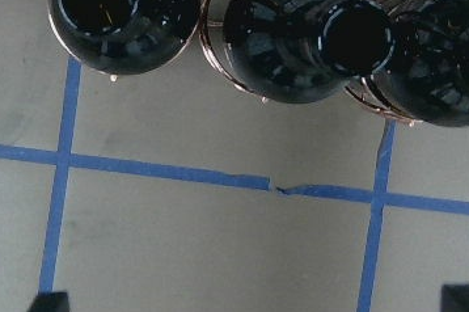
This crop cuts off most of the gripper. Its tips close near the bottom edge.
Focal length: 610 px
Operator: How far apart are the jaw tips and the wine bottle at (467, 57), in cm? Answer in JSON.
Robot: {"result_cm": 16.1}
